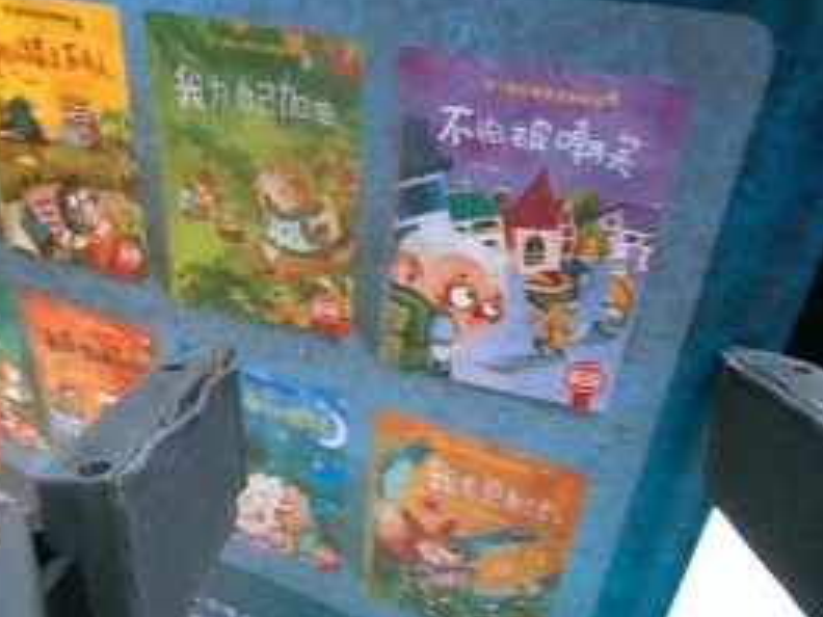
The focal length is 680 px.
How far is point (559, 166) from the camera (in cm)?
10.7
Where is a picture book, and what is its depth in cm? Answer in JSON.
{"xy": [257, 85], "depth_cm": 12.1}
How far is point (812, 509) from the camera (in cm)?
7.6
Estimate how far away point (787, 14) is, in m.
0.089
